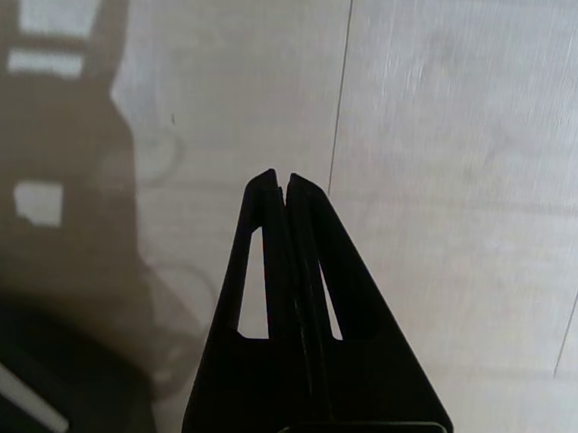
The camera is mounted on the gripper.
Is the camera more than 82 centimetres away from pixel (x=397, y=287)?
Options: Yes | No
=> No
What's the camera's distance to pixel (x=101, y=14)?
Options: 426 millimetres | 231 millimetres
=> 426 millimetres
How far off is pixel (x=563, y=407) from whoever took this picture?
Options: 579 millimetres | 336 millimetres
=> 579 millimetres
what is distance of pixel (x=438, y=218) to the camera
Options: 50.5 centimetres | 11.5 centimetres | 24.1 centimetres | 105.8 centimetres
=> 50.5 centimetres
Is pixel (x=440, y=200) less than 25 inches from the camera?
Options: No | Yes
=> Yes
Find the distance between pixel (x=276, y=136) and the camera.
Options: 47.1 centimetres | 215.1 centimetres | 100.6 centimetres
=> 47.1 centimetres
